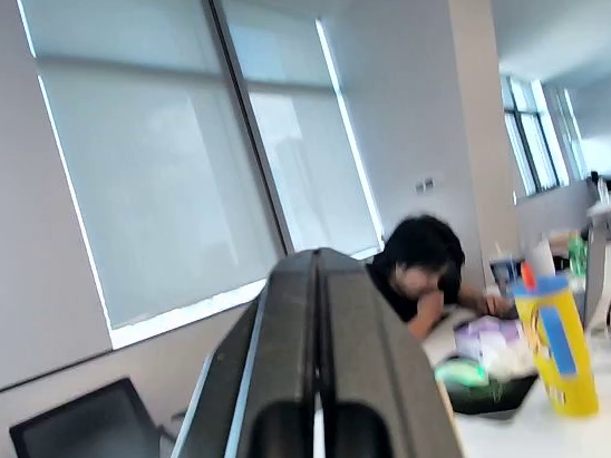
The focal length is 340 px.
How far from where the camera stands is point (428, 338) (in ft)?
3.40

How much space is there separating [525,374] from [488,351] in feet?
0.25

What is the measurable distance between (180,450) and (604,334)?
38.72 inches

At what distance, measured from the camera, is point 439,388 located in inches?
2.26

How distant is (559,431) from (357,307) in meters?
0.63

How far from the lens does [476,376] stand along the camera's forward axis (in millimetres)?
694

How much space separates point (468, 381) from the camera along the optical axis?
27.22 inches

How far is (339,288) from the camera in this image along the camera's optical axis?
0.07 meters

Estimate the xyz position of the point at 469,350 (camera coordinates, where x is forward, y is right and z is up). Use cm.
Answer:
(77.6, 38.4, -28.4)

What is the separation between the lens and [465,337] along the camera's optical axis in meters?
0.81

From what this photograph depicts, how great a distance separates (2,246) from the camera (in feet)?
4.08

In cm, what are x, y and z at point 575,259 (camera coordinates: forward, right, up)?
(117.1, 93.9, -10.6)

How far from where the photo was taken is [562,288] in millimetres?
519

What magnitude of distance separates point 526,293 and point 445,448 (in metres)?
0.60

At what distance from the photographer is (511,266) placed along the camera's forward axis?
1157 millimetres

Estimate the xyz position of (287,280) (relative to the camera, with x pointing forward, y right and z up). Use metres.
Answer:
(0.076, -0.004, -0.012)
